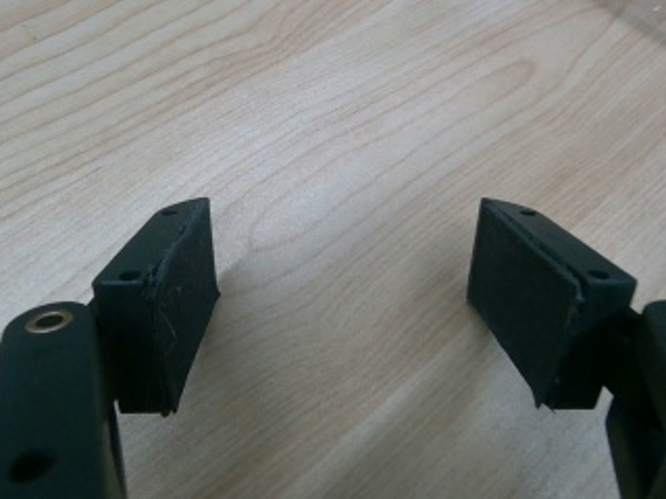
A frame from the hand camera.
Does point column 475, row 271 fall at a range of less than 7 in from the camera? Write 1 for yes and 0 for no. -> 1
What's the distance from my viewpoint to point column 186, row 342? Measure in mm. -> About 77 mm.
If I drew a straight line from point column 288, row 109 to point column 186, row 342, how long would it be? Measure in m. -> I'd say 0.078 m.
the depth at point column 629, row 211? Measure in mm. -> Around 120 mm.
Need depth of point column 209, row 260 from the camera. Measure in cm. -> I'd estimate 9.0 cm.
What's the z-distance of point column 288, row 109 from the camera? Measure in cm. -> I'd say 12.9 cm.
